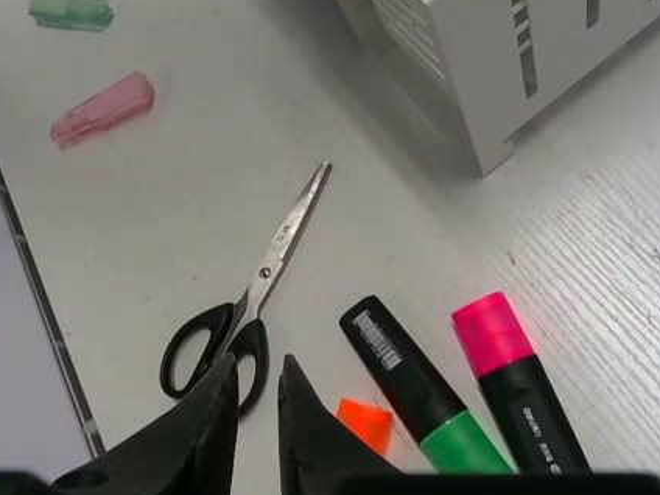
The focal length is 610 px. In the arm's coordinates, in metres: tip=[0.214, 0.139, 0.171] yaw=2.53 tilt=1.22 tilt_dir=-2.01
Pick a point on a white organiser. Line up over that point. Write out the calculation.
White organiser: at (506, 8)
Going straight down, the gripper lands at: (407, 426)
Error right in the image ≈ 0.066 m
Error up in the image ≈ 0.134 m
Image right, in the arm's axes = (cos(yaw), sin(yaw)) = (cos(2.53), sin(2.53)) = (-0.819, 0.574)
Image up, in the arm's axes = (-sin(yaw), cos(yaw)) = (-0.574, -0.819)
Move = error right * image right + error up * image up = 0.066 * (-0.819, 0.574) + 0.134 * (-0.574, -0.819) = (-0.131, -0.072) m
Goal = tip + move = (0.214, 0.139) + (-0.131, -0.072) = (0.083, 0.067) m
Distance to move = sqrt((-0.131)^2 + (-0.072)^2) = 0.149 m
Already lined up (within 0.02 m)? 0.149 >= 0.02, so no
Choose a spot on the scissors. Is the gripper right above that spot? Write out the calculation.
Scissors: at (237, 330)
Going straight down, the gripper lands at: (407, 426)
Error right in the image ≈ -0.096 m
Error up in the image ≈ 0.056 m
Image right, in the arm's axes = (cos(yaw), sin(yaw)) = (cos(2.53), sin(2.53)) = (-0.819, 0.574)
Image up, in the arm's axes = (-sin(yaw), cos(yaw)) = (-0.574, -0.819)
Move = error right * image right + error up * image up = -0.096 * (-0.819, 0.574) + 0.056 * (-0.574, -0.819) = (0.046, -0.101) m
Goal = tip + move = (0.214, 0.139) + (0.046, -0.101) = (0.260, 0.038) m
Distance to move = sqrt(0.046^2 + (-0.101)^2) = 0.111 m
Lined up (within 0.02 m)? 0.111 >= 0.02, so no
